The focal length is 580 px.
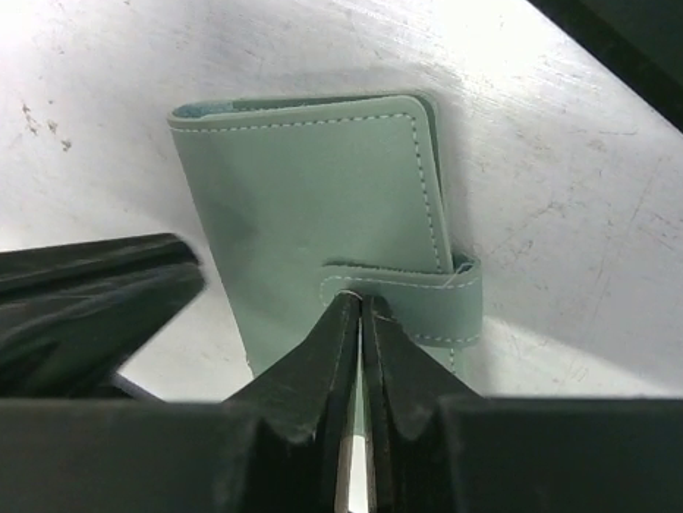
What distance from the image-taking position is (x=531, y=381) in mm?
160

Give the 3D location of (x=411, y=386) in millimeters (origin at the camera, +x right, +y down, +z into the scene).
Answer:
(10, 19, 86)

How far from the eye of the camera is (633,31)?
104 millimetres

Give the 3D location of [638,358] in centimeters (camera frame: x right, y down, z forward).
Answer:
(7.4, 2.5, 14.0)

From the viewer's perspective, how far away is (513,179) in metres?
0.132

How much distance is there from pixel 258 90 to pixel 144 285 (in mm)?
59

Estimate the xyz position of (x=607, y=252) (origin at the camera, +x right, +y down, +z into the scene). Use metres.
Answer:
(0.061, -0.001, 0.130)

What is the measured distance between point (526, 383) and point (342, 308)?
6.4 cm

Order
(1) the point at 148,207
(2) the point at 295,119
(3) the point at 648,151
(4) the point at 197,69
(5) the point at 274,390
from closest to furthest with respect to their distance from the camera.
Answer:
(5) the point at 274,390 < (3) the point at 648,151 < (2) the point at 295,119 < (4) the point at 197,69 < (1) the point at 148,207

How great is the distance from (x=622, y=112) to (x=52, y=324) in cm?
12.1

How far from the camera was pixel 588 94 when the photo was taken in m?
0.114

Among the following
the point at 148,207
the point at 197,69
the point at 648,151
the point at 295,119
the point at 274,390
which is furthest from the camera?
the point at 148,207

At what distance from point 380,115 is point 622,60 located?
50mm

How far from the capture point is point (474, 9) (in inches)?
4.57

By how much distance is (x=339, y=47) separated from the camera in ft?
0.443

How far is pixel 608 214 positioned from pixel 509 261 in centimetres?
2.7

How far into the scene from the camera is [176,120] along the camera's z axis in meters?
0.153

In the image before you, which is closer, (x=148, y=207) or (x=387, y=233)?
(x=387, y=233)

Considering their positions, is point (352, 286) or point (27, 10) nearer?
point (352, 286)

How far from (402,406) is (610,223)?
0.251ft

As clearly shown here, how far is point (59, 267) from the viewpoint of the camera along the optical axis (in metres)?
0.122

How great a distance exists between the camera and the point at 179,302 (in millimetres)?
143

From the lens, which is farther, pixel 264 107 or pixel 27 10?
pixel 27 10
